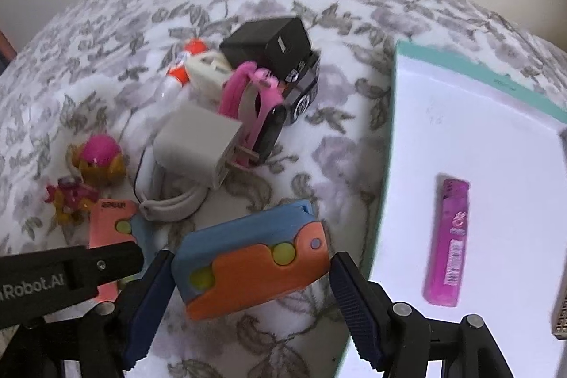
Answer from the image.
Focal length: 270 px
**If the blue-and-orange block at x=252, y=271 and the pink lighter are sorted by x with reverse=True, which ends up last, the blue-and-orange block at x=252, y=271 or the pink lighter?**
The blue-and-orange block.

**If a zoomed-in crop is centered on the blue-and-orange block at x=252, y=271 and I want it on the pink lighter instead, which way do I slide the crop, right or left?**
Right.

